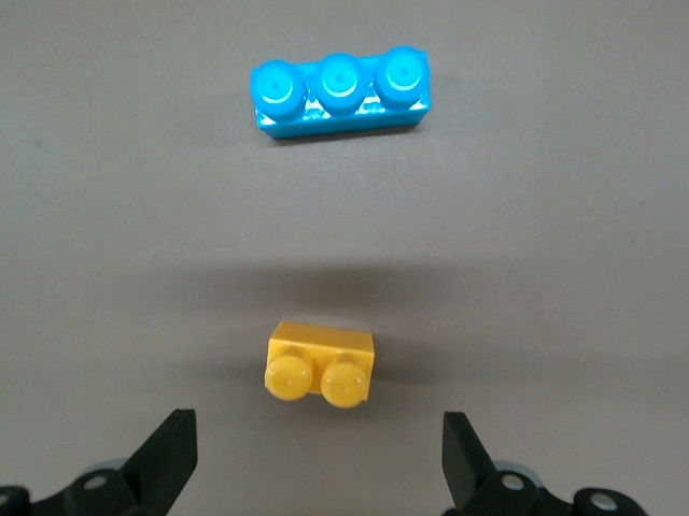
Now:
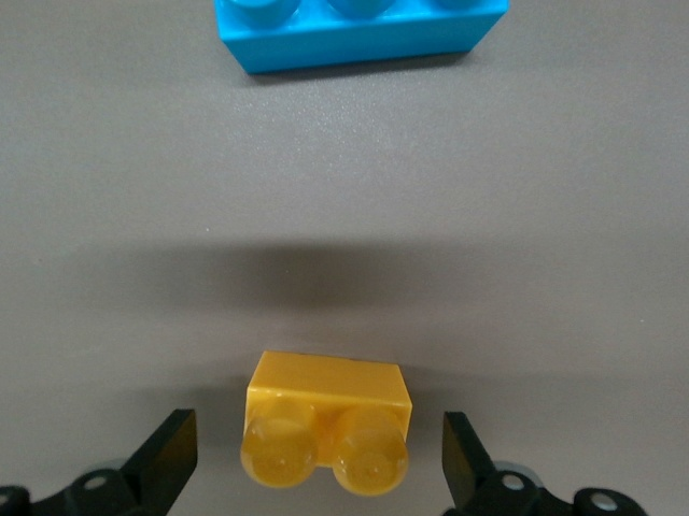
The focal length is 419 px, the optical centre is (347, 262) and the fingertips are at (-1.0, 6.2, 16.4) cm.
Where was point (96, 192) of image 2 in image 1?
[171, 214]
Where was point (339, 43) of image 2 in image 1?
[331, 125]
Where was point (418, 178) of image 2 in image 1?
[384, 206]
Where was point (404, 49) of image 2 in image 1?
[374, 125]
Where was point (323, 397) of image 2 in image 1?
[317, 347]
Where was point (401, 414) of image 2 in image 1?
[367, 359]
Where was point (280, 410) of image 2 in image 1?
[289, 352]
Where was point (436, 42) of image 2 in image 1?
[393, 121]
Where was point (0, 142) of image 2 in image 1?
[110, 182]
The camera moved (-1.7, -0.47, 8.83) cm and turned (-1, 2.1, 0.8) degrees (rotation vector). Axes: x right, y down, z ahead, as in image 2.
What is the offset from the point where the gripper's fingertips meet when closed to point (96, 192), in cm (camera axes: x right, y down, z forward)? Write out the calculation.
In image 1: (171, 214)
Lens distortion: small
Without the rotation = (171, 214) rotated by (1, -2.1, -0.8) degrees = (152, 208)
Shift in x = 152 − 96 = 56 px
Pixels from centre = 152 − 347 = -195 px
Depth = (focal length × move right − pixels from centre × move ahead) ÷ shift = (419 × (-1.7) − (-195) × 8.83) ÷ 56 = (-712.3 − (-1721.85)) ÷ 56 = 1009.55 ÷ 56 = 18.0 cm
Right of the camera = (x − centre x) × depth ÷ focal length = (96 − 347) × 18.0 ÷ 419 = -10.8 cm
Down from the camera = (y − centre y) × depth ÷ focal length = (192 − 262) × 18.0 ÷ 419 = -3.0 cm
Offset = (right, down, depth) − fingertips = (-10.8, -3.0, 18.0) − (-1.0, 6.2, 16.4) = (-9.8, -9.2, 1.6) cm
Between the fingers? no
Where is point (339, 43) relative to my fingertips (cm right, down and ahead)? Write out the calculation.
In image 1: (331, 125)
Lens distortion: small
Without the rotation = (331, 125) rotated by (1, -2.1, -0.8) degrees = (313, 117)
Shift in y = 117 − 43 = 74 px
Pixels from centre = 117 − 262 = -145 px
Depth = (focal length × move down − pixels from centre × move ahead) ÷ shift = (419 × (-0.47) − (-145) × 8.83) ÷ 74 = (-196.93 − (-1280.35)) ÷ 74 = 1083.42 ÷ 74 = 14.6 cm
Right of the camera = (x − centre x) × depth ÷ focal length = (339 − 347) × 14.6 ÷ 419 = -0.3 cm
Down from the camera = (y − centre y) × depth ÷ focal length = (43 − 262) × 14.6 ÷ 419 = -7.6 cm
Offset = (right, down, depth) − fingertips = (-0.3, -7.6, 14.6) − (-1.0, 6.2, 16.4) = (0.7, -13.8, -1.8) cm
Between the fingers? no
